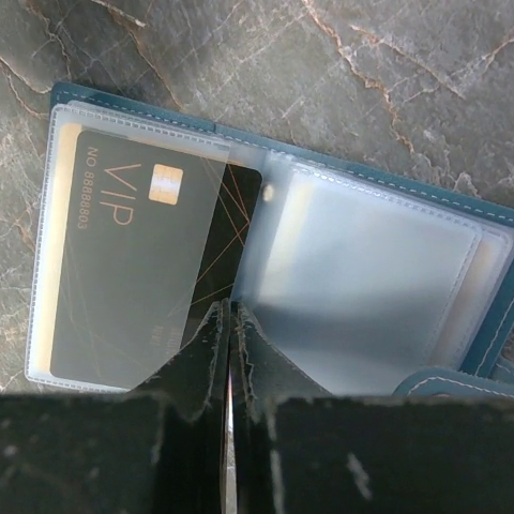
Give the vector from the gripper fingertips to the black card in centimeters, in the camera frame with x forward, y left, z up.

(-1.1, 2.1, 3.2)

